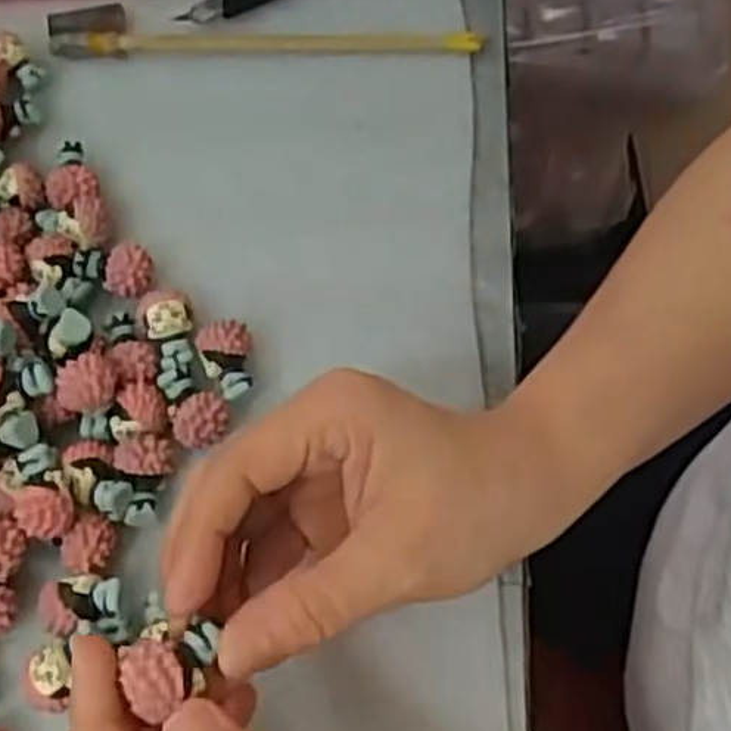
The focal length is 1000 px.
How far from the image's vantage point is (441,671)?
0.324 m

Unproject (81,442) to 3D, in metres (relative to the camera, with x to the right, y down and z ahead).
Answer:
(-0.096, 0.026, 0.333)

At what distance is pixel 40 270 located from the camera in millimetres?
360

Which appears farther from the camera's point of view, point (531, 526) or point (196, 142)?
point (196, 142)

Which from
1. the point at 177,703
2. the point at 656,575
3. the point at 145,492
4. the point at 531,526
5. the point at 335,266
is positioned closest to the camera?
the point at 177,703

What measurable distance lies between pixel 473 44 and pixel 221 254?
0.141 metres

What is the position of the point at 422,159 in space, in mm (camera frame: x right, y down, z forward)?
(22, -83, 401)

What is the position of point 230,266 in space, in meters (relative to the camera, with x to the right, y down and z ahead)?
(-0.052, -0.038, 0.376)

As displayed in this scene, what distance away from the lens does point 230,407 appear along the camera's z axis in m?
0.344

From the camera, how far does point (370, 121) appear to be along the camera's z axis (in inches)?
16.07

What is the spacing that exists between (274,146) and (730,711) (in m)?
0.259

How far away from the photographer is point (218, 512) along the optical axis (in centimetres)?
26.6

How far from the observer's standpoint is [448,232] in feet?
1.274

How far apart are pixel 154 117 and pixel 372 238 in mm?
105

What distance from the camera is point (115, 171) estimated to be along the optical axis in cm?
39.1

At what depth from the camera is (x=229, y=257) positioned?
14.84 inches

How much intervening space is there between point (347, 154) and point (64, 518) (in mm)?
183

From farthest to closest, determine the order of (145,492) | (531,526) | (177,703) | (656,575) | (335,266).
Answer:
(656,575) → (335,266) → (145,492) → (531,526) → (177,703)

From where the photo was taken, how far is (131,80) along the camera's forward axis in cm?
41.0

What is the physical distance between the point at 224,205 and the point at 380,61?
0.312ft

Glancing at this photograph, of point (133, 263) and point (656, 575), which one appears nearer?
point (133, 263)

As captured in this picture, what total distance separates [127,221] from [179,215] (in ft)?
0.067
